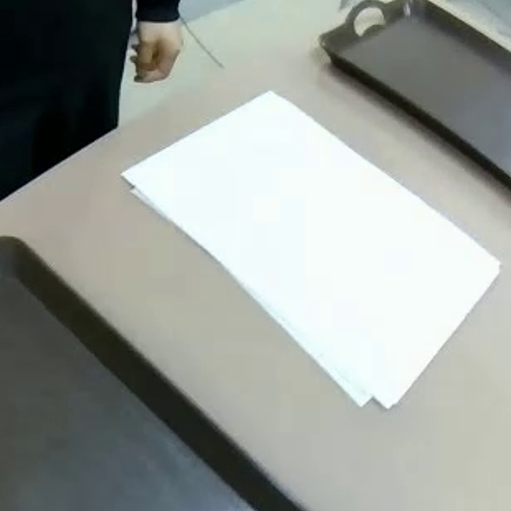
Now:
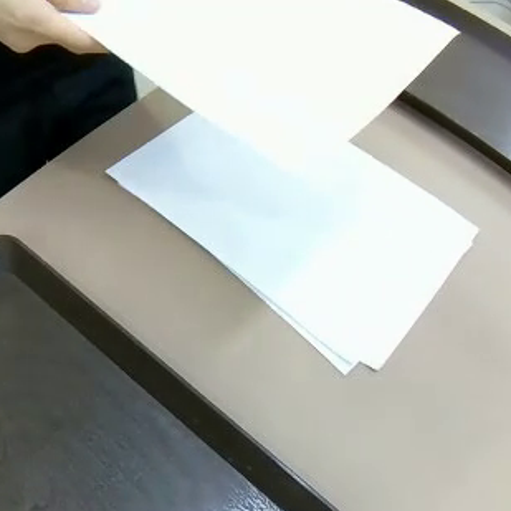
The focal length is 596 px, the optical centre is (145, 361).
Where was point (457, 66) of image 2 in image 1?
[480, 94]
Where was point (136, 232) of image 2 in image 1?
[150, 242]
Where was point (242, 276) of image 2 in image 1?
[259, 297]
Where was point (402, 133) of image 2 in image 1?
[427, 159]
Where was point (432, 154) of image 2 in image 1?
[456, 183]
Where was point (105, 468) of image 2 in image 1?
[106, 493]
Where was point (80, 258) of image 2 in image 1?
[89, 266]
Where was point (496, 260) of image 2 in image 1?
out of view
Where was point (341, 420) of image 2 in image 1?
[355, 455]
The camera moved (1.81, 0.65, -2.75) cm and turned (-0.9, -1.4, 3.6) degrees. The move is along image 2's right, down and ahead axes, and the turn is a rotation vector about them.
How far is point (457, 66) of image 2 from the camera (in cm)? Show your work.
Match in image 1: (480, 94)
Lens distortion: too large to triangulate
Estimated depth ~ 63.9 cm
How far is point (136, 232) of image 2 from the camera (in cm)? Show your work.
Match in image 1: (150, 242)
Lens distortion: small
Without the rotation = (150, 242) rotated by (0.9, 1.4, -3.6) degrees = (157, 232)
Shift in x = 157 - 136 = 21 px
Pixels from centre = 157 - 145 = 12 px
Depth = (focal length * move right - pixels from centre * move ahead) / shift = (596 * 1.81 - 12 * (-2.75)) / 21 = (1078.76 - (-33)) / 21 = 1111.76 / 21 = 52.9 cm
